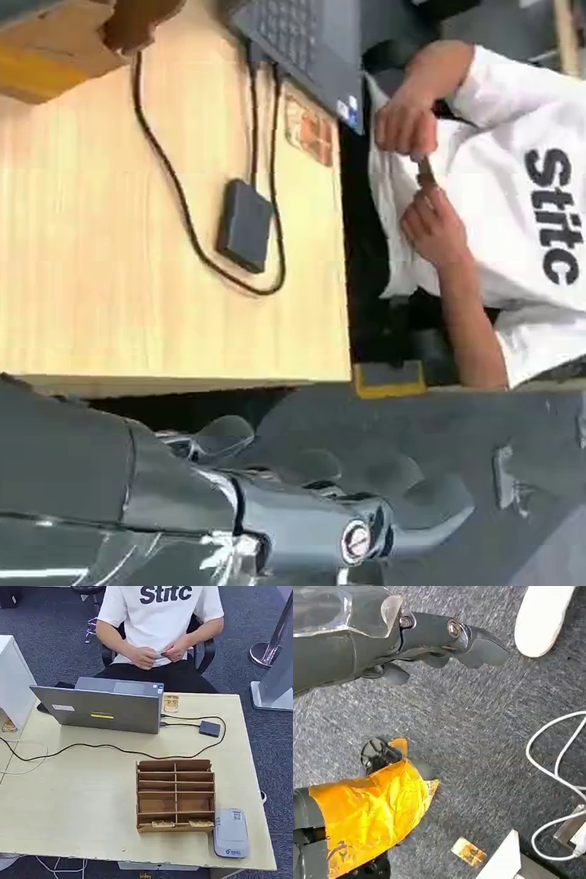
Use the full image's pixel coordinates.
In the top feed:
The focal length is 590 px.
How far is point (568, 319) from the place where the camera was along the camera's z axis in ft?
3.187

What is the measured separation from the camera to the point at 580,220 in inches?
37.57

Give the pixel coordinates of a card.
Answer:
(425, 172)

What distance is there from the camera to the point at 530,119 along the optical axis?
3.149 feet

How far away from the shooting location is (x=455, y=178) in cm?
95.8
